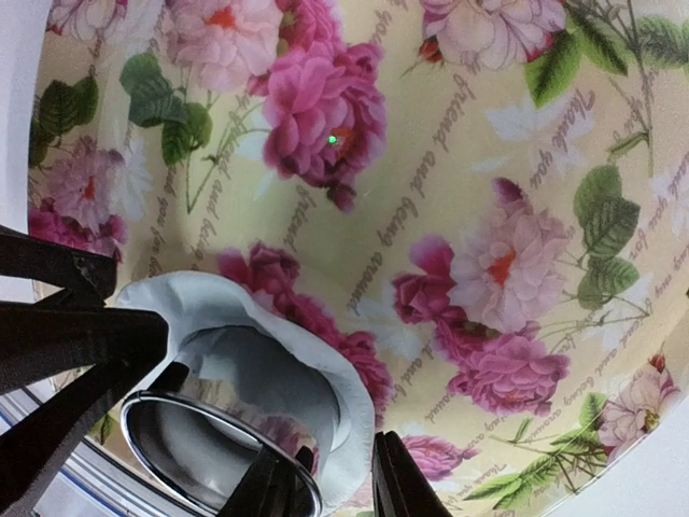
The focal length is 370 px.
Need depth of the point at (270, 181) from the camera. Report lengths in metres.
0.086 metres
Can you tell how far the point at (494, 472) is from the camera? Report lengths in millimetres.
111 millimetres
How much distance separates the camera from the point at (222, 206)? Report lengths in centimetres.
9.1 centimetres
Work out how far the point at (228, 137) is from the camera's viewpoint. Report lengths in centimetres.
8.3 centimetres
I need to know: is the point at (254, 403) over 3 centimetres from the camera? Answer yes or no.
Yes
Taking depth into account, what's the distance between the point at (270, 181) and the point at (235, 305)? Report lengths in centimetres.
3.3 centimetres
